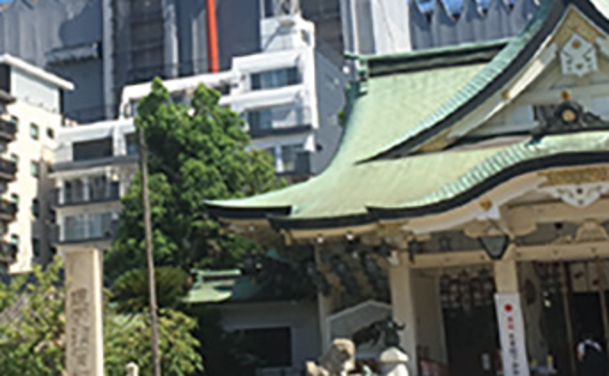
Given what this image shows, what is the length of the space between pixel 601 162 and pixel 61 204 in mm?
56449

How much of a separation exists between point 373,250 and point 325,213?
4.83 feet

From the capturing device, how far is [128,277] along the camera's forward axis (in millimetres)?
30407

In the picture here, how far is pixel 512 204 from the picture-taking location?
2809 centimetres

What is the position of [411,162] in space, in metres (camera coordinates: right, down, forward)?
(2.66, -0.67, 30.71)

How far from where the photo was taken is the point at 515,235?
28.3 m

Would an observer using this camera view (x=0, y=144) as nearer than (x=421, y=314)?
No

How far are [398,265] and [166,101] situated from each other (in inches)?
758

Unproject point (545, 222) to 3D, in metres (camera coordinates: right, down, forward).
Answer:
(5.53, 0.76, 28.70)

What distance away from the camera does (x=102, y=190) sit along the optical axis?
76.4 meters

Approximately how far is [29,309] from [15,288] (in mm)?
1477

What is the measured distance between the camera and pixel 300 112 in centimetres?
7505

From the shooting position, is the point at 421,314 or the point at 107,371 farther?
the point at 421,314

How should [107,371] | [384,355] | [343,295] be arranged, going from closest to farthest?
[107,371], [384,355], [343,295]

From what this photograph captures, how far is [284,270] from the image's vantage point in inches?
1257

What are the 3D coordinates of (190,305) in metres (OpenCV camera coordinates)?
(-3.05, 3.15, 31.97)

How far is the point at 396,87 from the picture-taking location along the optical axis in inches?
1378

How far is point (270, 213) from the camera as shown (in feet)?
96.6

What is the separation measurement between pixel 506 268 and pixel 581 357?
3.07 m

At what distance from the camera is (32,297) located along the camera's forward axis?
21435mm

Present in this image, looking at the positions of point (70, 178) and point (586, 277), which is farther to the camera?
point (70, 178)

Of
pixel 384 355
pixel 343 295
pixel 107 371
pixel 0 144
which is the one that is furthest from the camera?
pixel 0 144

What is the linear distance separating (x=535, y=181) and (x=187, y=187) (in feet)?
56.0
